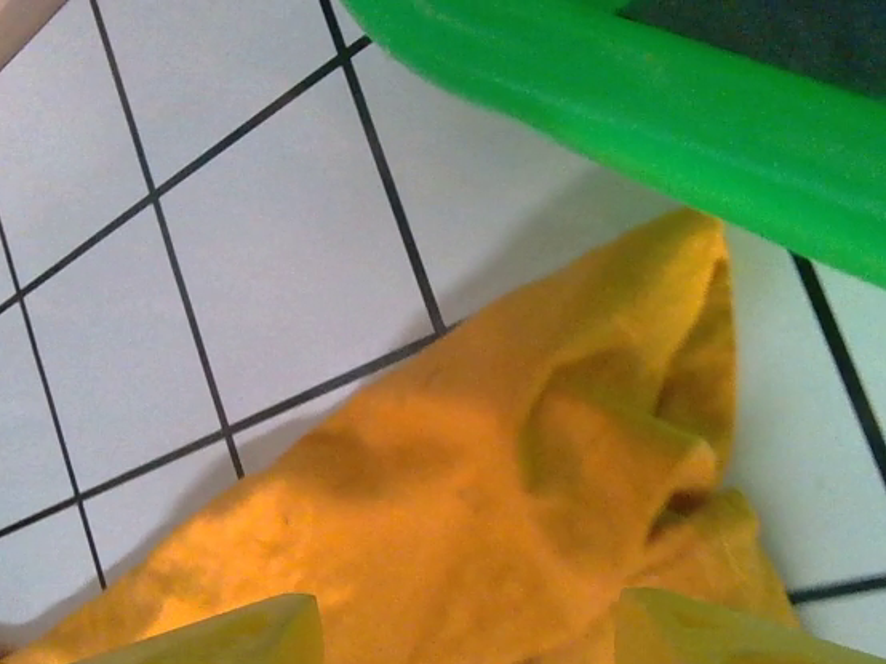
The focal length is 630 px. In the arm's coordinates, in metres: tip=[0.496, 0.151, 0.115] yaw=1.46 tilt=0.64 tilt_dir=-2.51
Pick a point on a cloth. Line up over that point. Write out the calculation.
Cloth: at (466, 519)
Spot straight below the gripper: (602, 518)
Offset right in the image: about -0.043 m
Offset up in the image: about -0.005 m
Image right, in the arm's axes = (cos(yaw), sin(yaw)) = (cos(1.46), sin(1.46)) = (0.111, 0.994)
Image up, in the arm's axes = (-sin(yaw), cos(yaw)) = (-0.994, 0.111)
Move = offset right * image right + offset up * image up = -0.043 * (0.111, 0.994) + (-0.005) * (-0.994, 0.111) = (0.000, -0.043) m
Target = tip + move = (0.496, 0.151) + (0.000, -0.043) = (0.496, 0.108) m
Length of the move = sqrt(0.000^2 + (-0.043)^2) = 0.043 m
Lined up already (within 0.02 m)? 0.043 >= 0.02, so no
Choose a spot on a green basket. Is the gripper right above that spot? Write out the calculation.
Green basket: at (843, 176)
Spot straight below the gripper: (602, 518)
Offset right in the image: about 0.048 m
Offset up in the image: about 0.057 m
Image right, in the arm's axes = (cos(yaw), sin(yaw)) = (cos(1.46), sin(1.46)) = (0.111, 0.994)
Image up, in the arm's axes = (-sin(yaw), cos(yaw)) = (-0.994, 0.111)
Move = offset right * image right + offset up * image up = 0.048 * (0.111, 0.994) + 0.057 * (-0.994, 0.111) = (-0.051, 0.054) m
Target = tip + move = (0.496, 0.151) + (-0.051, 0.054) = (0.445, 0.205) m
Length of the move = sqrt((-0.051)^2 + 0.054^2) = 0.074 m
Lined up (within 0.02 m)? 0.074 >= 0.02, so no
